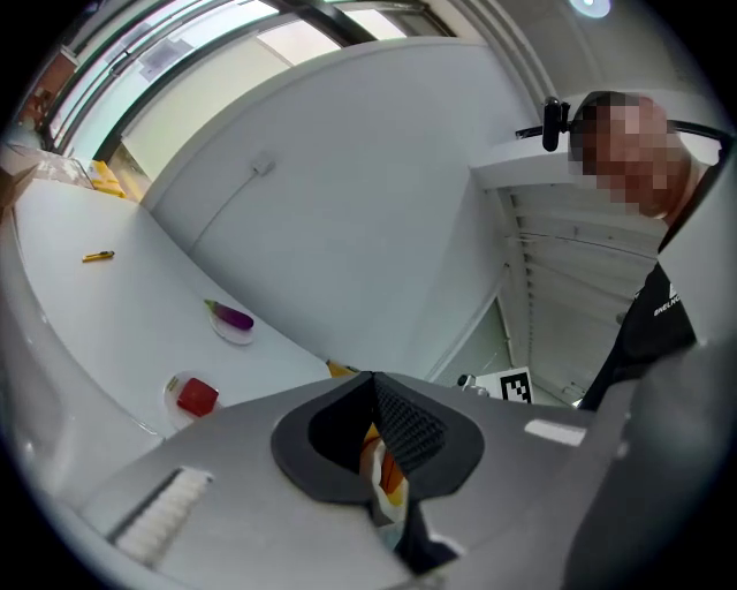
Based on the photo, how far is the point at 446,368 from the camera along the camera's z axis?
6.084 ft

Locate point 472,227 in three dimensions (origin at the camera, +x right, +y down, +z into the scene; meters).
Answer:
(0.802, -0.496, 1.212)

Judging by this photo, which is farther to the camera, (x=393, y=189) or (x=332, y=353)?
(x=332, y=353)

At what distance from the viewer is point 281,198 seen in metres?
0.678

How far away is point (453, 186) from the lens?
40.46 inches

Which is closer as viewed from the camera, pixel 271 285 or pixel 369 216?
pixel 271 285

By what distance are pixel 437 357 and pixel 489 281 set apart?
2.998 feet

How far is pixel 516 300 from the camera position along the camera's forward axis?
1.813m

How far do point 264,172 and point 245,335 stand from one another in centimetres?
68.7

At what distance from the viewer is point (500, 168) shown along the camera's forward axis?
0.855m

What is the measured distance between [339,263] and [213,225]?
0.624 metres

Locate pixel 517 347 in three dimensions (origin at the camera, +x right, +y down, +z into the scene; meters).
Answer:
(2.769, 1.081, 2.617)

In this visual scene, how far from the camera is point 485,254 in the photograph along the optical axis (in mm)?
1377

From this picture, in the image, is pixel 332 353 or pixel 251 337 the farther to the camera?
pixel 332 353

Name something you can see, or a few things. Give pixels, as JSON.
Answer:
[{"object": "meat", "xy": [197, 396]}]

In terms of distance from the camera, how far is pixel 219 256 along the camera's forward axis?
24.78 inches

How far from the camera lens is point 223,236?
618mm

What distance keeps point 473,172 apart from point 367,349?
149.8 centimetres
